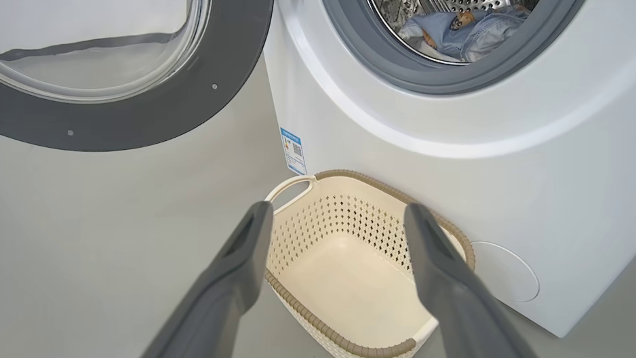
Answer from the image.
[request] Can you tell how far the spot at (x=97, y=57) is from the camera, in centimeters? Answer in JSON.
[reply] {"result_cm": 39.3}
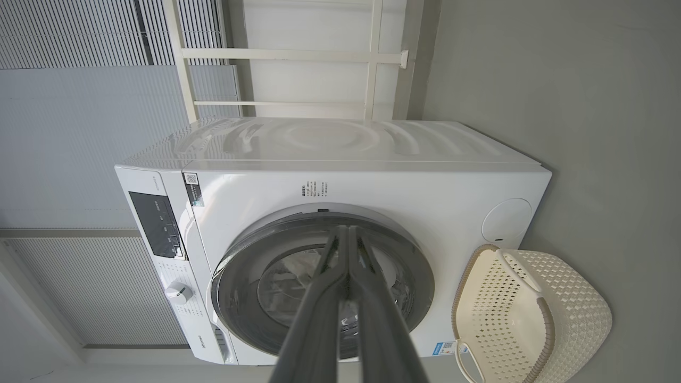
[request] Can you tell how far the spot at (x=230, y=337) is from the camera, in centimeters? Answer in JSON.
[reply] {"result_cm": 63.0}
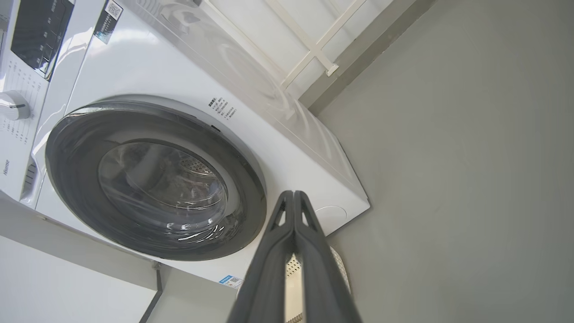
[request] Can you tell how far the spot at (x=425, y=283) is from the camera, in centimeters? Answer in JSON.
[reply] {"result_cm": 39.5}
